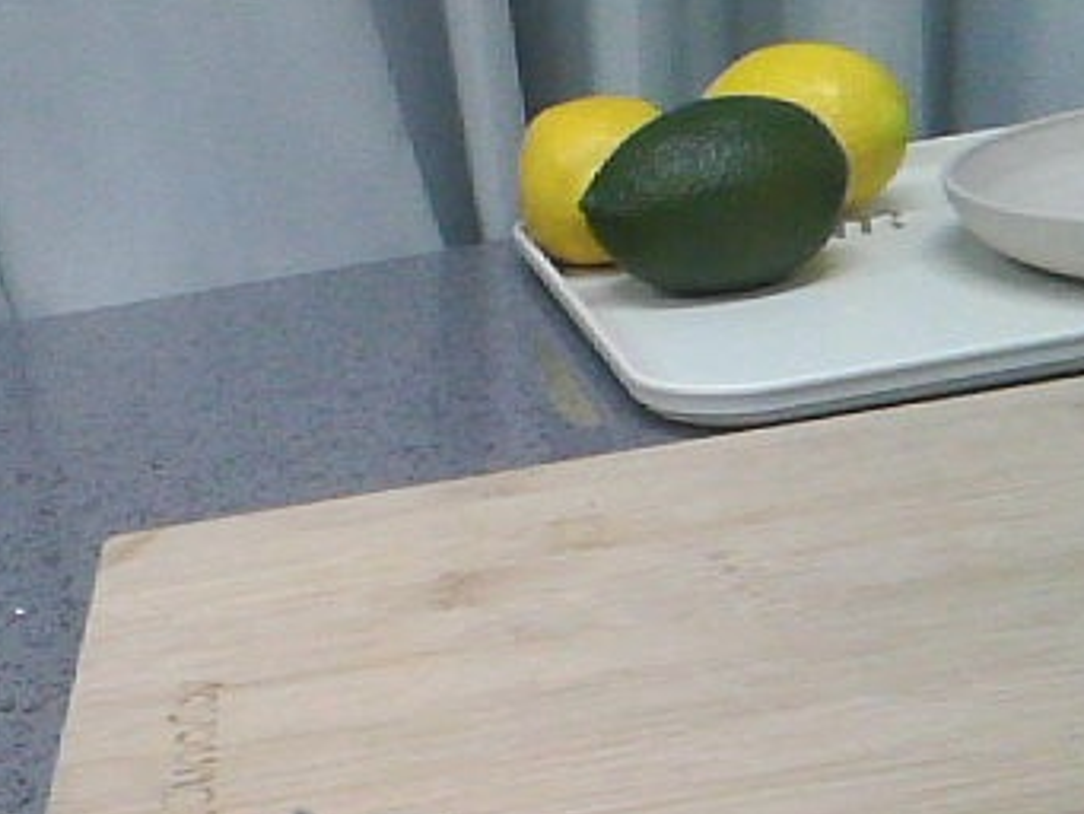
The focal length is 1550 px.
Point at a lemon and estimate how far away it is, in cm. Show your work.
Position in the image: (840, 84)
Edges: (757, 50), (897, 161)
Apparent size = sqrt((897 - 757)^2 + (161 - 50)^2) = 179 px
Physical size: about 6.7 cm
Distance from the camera = focal length * physical size / apparent size = 1550 * 6.7 / 179 = 58.0 cm
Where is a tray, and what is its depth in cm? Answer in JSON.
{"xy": [904, 313], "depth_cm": 48.8}
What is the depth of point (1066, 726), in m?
0.244
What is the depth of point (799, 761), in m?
0.246
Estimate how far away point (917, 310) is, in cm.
48.9
